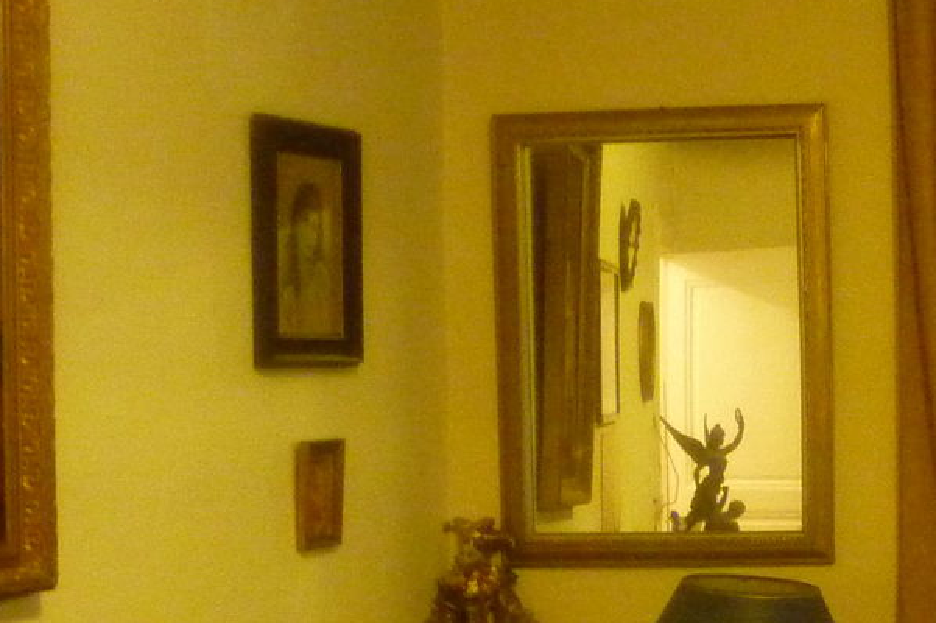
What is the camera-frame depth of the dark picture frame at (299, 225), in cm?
354.5
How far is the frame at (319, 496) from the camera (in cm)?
360.2
